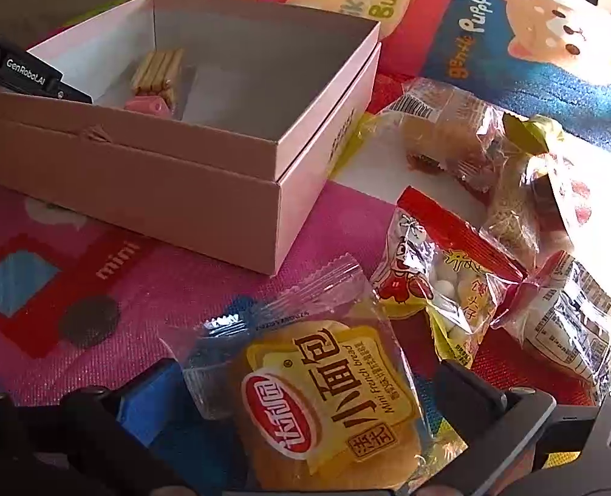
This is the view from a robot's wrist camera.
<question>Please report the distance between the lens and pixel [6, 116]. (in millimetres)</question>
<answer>189 millimetres</answer>
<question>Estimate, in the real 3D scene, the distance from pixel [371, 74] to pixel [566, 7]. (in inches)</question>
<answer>13 inches</answer>
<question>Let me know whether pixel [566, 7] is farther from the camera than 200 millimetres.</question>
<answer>yep</answer>
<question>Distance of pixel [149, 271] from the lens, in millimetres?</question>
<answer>202 millimetres</answer>
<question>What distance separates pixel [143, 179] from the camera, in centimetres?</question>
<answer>18 centimetres</answer>
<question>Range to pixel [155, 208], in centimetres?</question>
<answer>20 centimetres</answer>
